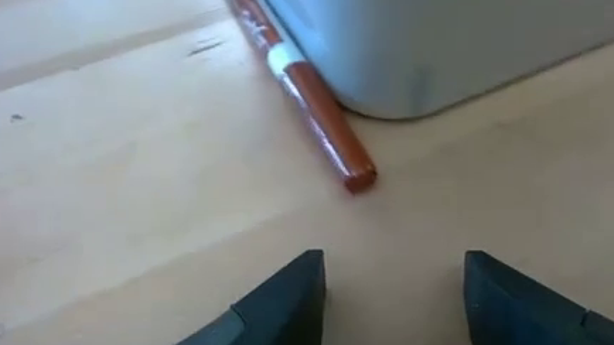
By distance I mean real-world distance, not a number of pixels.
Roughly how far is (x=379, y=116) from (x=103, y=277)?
0.08 meters

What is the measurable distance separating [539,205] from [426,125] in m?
0.04

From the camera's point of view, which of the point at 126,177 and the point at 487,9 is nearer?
the point at 487,9

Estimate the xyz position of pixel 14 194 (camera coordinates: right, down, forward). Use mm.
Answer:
(-78, 6, 132)

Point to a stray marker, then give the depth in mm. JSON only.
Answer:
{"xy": [292, 86], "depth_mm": 133}

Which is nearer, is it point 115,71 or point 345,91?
point 345,91

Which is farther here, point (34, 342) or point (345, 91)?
point (345, 91)

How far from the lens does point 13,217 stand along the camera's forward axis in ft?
0.42

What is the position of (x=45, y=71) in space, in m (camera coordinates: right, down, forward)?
(-0.084, -0.033, 0.160)

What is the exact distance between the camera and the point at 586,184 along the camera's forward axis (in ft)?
0.36

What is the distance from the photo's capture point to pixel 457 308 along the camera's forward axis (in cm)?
9.7

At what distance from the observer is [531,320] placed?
69 mm

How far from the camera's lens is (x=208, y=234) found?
0.12 metres

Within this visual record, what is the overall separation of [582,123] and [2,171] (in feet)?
0.54

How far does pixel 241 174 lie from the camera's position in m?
0.13

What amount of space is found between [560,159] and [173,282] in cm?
10.4

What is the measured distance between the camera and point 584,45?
0.13 meters

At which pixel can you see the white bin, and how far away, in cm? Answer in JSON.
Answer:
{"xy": [497, 9], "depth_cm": 10.5}

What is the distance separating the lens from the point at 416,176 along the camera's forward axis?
0.12 metres
